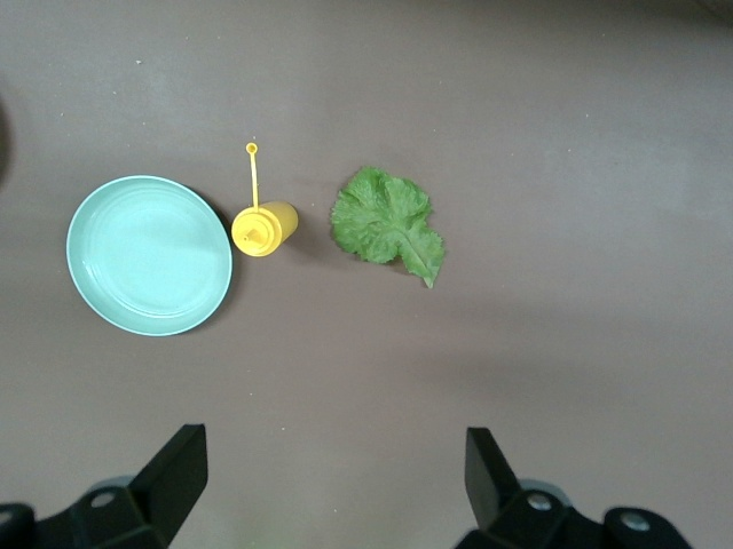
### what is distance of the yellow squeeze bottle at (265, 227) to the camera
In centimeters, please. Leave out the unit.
40.1

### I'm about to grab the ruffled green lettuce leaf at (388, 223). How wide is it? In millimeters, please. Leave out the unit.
143

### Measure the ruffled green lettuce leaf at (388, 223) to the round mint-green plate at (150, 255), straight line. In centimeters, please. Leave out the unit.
30.1

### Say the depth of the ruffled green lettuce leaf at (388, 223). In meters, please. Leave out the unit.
0.534

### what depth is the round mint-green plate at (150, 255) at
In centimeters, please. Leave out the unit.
55.4

